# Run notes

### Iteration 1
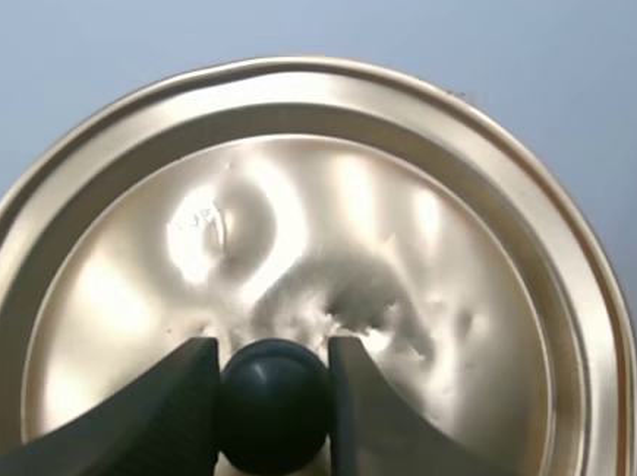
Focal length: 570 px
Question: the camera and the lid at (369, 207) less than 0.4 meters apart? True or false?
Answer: true

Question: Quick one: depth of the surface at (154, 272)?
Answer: About 0.152 meters from the camera.


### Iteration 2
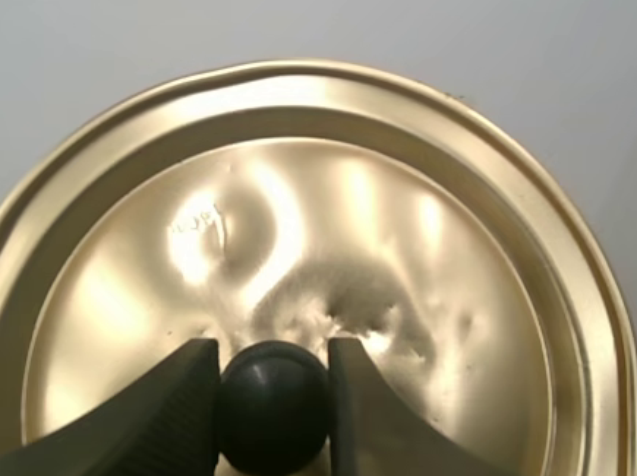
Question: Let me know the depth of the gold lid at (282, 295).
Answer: Approximately 0.144 meters.


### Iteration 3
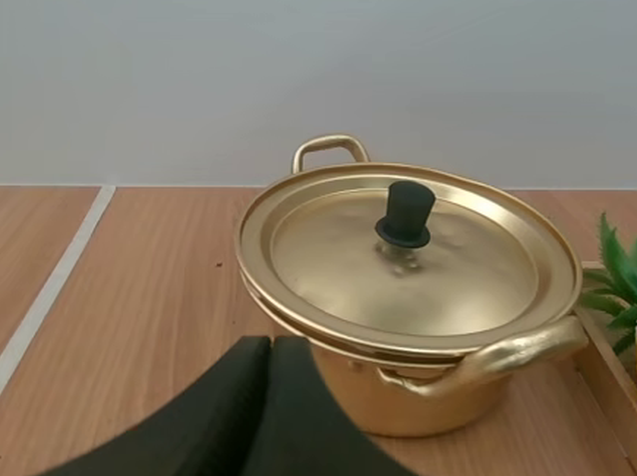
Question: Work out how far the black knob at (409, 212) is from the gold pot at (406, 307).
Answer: Around 0.049 meters.

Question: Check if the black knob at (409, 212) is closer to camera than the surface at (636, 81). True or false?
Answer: true

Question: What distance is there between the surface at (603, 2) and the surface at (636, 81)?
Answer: My estimate is 0.076 meters.

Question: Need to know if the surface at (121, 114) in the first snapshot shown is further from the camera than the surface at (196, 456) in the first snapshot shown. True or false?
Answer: true

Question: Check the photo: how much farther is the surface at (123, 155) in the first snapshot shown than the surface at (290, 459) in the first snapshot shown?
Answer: 0.031 meters behind.

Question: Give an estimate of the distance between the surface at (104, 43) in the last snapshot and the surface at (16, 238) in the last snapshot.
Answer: Roughly 0.159 meters in a straight line.

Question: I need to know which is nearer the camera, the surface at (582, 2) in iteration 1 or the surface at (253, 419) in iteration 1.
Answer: The surface at (253, 419) in iteration 1 is the nearer one.

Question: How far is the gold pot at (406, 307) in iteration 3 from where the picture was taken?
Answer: 0.247 meters or so.

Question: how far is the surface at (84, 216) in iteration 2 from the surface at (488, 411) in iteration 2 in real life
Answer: It comes to 0.113 meters.

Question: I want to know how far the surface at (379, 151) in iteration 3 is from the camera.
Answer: 0.482 meters, roughly.

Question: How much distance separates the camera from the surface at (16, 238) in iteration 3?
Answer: Close to 0.420 meters.

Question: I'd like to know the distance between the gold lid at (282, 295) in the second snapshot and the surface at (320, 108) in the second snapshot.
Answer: Estimated: 0.048 meters.

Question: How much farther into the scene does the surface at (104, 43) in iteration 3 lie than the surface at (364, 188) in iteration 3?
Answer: By about 0.082 meters.

